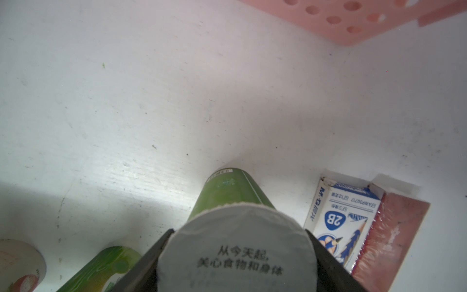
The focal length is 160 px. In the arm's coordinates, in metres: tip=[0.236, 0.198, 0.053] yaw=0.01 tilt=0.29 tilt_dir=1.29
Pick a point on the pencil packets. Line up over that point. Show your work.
Pencil packets: pixel (354, 222)
Spot straight below the gripper: (229, 198)
Offset right in the picture ≈ 0.105 m
Offset up in the picture ≈ -0.017 m
Picture right, in the arm's axes = (cos(yaw), sin(yaw)) = (cos(0.01), sin(0.01)) = (1.000, 0.010)
Picture up, in the arm's axes = (-sin(yaw), cos(yaw)) = (-0.010, 1.000)
Move = offset right · picture right + offset up · picture up = 0.105 · (1.000, 0.010) + (-0.017) · (-0.010, 1.000) = (0.105, -0.016) m
Target = tip + move = (0.236, 0.198) + (0.105, -0.016) = (0.341, 0.182) m
Distance to move = √(0.105² + (-0.016)²) = 0.106 m
Lined up before moving (within 0.02 m)? 0.106 ≥ 0.02, so no
